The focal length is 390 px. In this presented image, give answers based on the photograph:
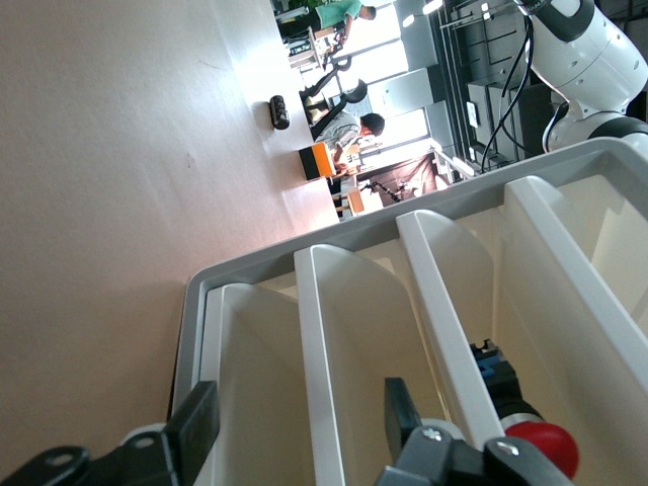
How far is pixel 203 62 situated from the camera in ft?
1.396

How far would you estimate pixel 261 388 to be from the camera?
275 mm

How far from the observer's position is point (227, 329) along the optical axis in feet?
0.827

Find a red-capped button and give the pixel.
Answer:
(542, 446)

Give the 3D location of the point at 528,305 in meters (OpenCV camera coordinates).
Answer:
(0.129, 0.037, 0.250)

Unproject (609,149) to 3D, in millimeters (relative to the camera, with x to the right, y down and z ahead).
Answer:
(166, -58, 229)

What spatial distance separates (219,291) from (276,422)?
105 millimetres

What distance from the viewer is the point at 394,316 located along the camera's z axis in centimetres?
27.5

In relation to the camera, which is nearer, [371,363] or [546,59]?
[371,363]

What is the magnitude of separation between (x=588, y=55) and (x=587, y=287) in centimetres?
53.2

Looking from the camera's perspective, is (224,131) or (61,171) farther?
(224,131)

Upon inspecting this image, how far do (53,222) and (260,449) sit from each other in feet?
0.572

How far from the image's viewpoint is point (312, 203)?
0.928m

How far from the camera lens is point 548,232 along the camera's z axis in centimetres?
19.7

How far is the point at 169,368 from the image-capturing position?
0.226 metres

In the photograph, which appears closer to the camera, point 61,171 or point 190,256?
point 61,171

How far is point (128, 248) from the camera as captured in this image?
218mm

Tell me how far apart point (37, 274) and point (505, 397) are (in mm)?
217
